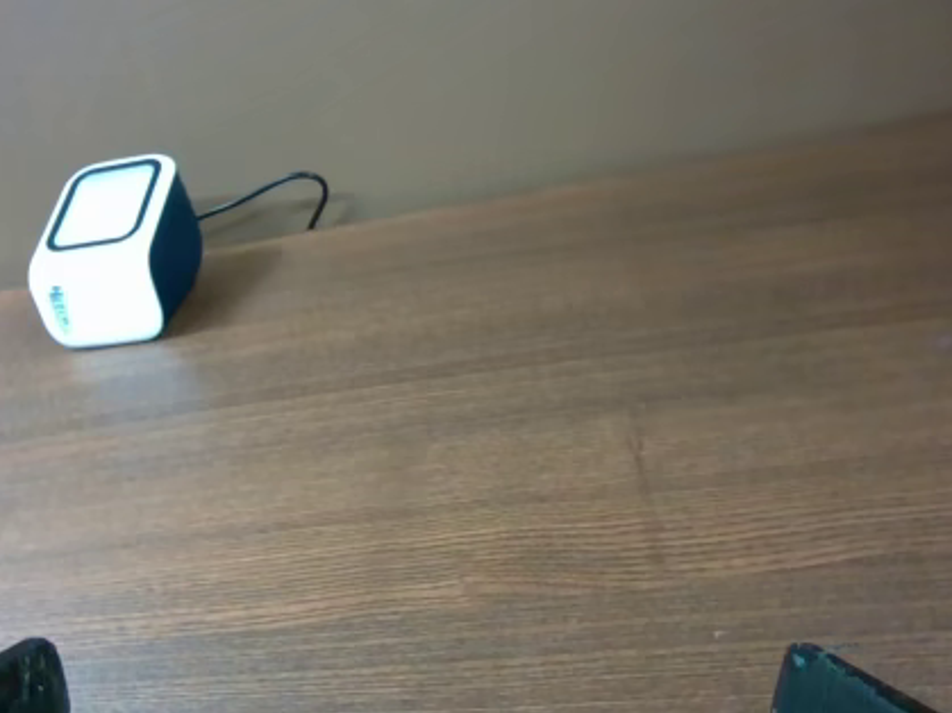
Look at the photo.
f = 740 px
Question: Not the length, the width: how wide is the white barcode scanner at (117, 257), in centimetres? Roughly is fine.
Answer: 11

